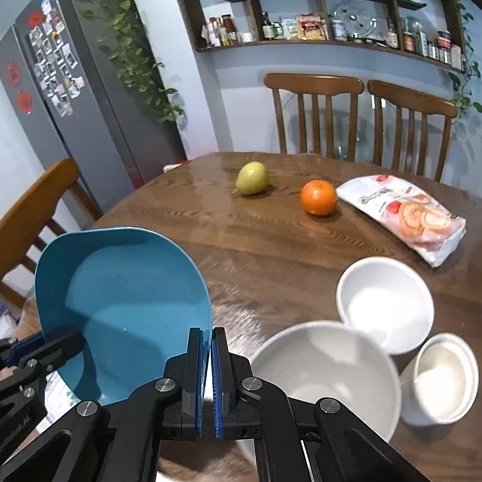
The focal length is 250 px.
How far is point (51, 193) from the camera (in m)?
0.529
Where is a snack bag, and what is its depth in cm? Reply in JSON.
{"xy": [407, 214], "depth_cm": 26.7}
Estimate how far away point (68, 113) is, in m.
0.946
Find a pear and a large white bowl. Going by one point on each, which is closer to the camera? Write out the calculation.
Pear: at (251, 178), depth ≈ 41.1 cm
Large white bowl: at (325, 378), depth ≈ 20.6 cm
Depths: 20.6 < 41.1
Closer: large white bowl
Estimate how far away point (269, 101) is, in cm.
108.5
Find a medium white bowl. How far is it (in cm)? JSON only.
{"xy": [385, 302], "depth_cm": 23.9}
